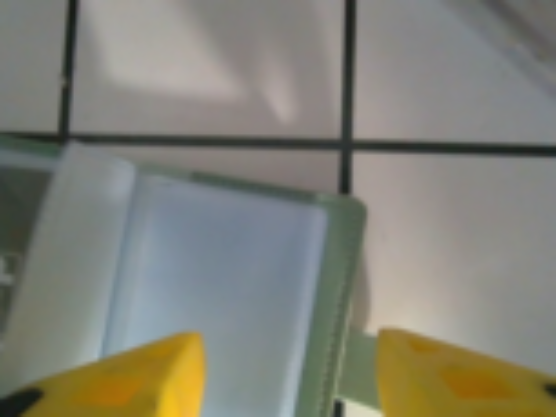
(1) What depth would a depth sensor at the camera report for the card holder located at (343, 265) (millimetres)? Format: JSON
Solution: {"answer_mm": 118}
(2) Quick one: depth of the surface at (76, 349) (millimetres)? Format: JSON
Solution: {"answer_mm": 120}
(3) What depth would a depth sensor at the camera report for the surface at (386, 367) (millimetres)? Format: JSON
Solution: {"answer_mm": 85}
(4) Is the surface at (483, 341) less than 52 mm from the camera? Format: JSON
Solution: {"answer": false}
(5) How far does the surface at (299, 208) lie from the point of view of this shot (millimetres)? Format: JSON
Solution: {"answer_mm": 121}
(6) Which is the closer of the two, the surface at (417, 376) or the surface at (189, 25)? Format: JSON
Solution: {"answer": "surface at (417, 376)"}
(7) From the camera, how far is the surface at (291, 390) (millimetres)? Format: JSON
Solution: {"answer_mm": 119}
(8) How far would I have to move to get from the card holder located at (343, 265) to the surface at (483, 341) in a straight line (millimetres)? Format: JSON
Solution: {"answer_mm": 51}
